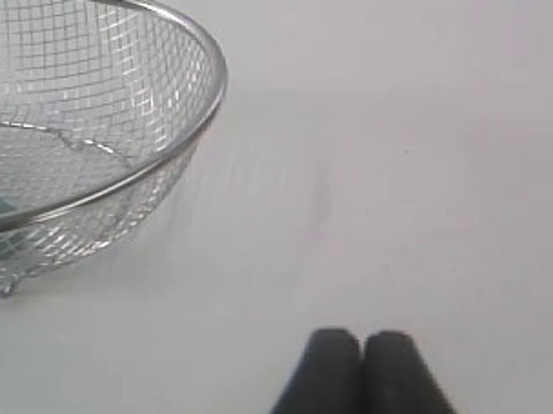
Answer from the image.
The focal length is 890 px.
camera-to-basket located at (182, 39) distance (mm) = 412
range the point at (71, 153) to the point at (50, 264) (mm) = 106
farther from lens, the point at (337, 255) or the point at (537, 393) = point at (337, 255)
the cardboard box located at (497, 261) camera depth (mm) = not in the image
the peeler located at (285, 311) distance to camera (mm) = not visible
